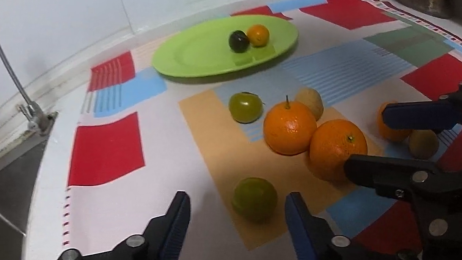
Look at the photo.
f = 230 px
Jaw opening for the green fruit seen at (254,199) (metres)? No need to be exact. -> 0.03 metres wide.
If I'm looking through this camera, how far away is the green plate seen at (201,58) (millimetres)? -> 316 millimetres, roughly.
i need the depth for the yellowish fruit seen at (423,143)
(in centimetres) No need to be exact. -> I'd estimate 13 centimetres.
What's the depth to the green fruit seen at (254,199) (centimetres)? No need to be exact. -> I'd say 13 centimetres.
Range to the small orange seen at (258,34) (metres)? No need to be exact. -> Around 0.29 metres.
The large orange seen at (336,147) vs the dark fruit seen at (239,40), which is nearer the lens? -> Should be the large orange.
